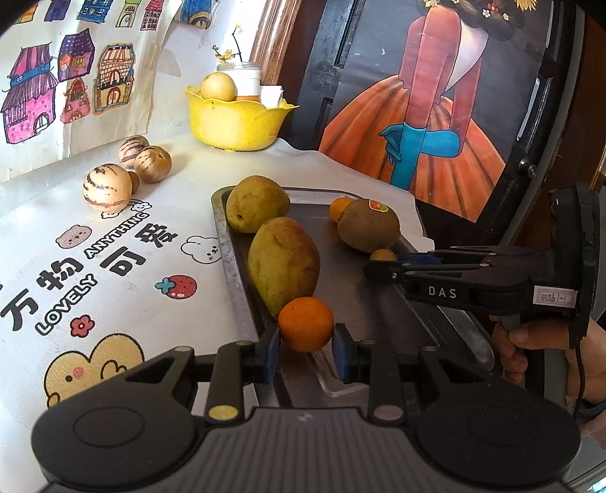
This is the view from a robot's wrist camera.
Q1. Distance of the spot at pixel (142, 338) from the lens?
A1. Looks like 14.6 cm.

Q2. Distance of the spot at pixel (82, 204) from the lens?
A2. Looks like 22.9 cm.

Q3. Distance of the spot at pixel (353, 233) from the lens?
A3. Looks like 26.9 cm.

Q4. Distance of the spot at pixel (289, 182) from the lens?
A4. Looks like 40.6 cm.

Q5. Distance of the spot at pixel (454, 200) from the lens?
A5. Looks like 81.3 cm.

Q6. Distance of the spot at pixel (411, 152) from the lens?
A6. Looks like 75.3 cm.

